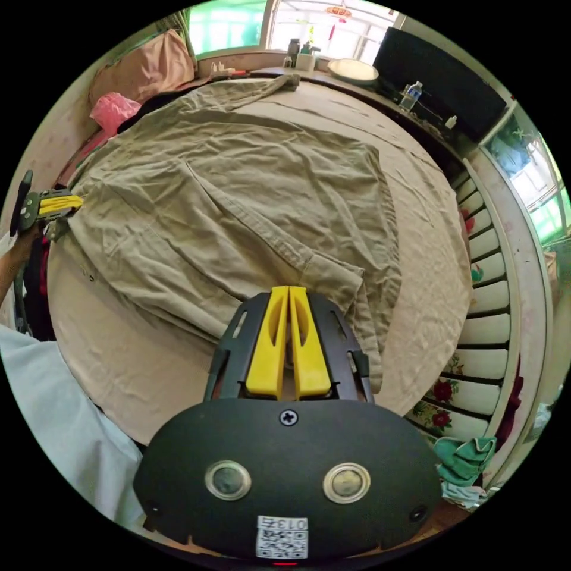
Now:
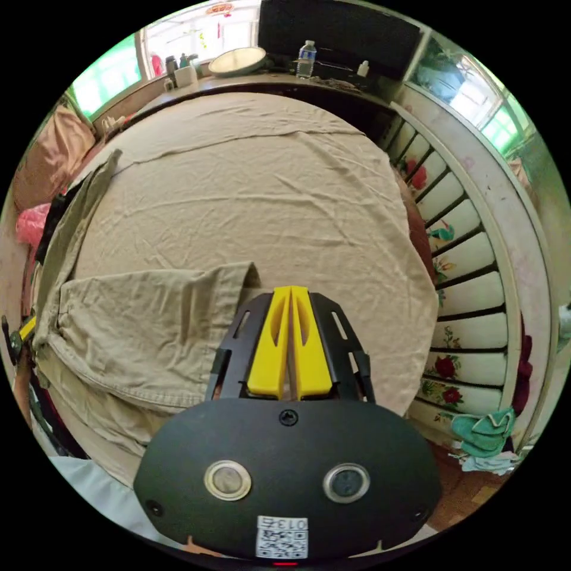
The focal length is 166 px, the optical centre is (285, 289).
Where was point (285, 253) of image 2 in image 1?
[399, 207]
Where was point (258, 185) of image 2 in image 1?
[383, 165]
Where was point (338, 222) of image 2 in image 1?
[426, 210]
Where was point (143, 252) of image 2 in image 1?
[293, 153]
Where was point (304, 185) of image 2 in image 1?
[409, 180]
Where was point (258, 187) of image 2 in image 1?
[383, 165]
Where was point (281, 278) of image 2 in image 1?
[396, 218]
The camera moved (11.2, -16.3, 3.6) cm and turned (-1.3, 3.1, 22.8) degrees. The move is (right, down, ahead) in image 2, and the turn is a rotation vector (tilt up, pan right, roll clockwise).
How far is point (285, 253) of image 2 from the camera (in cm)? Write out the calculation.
Same point in image 1: (399, 207)
Lens distortion: too large to triangulate
Depth by eye ≈ 19.2 cm
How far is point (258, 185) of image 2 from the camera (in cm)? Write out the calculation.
Same point in image 1: (383, 165)
Lens distortion: too large to triangulate
Depth by eye ≈ 21.2 cm
